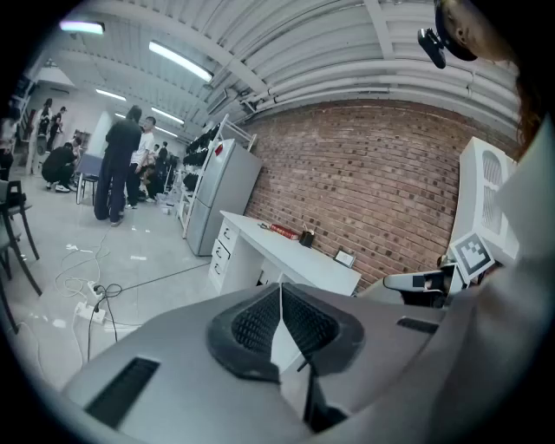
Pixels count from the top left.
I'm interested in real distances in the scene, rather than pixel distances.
**What's the as-the-crow-flies distance from point [205, 126] to point [324, 122]? Roughly is fine. Spell it out.**
Three hundred sixteen centimetres

**What's the as-the-crow-flies distance from point [336, 133] to point [196, 173]? Roughly is fine. Spell it out.**
Two hundred eight centimetres

**depth check: point [297, 210] vs point [196, 173], which is farther**
Point [196, 173]

**Can you tell me which is farther away, point [184, 246] or point [336, 133]?**
Point [184, 246]

**Estimate depth: point [324, 122]. Roughly is fine. Spell it out.**
One hundred thirty centimetres

**Does point [205, 126] lie beyond 470 centimetres of the camera?**
No

**What's the spatial distance between point [297, 210] and point [184, 246]? Roughly is fine. Spell it out.**
One hundred fifty-eight centimetres

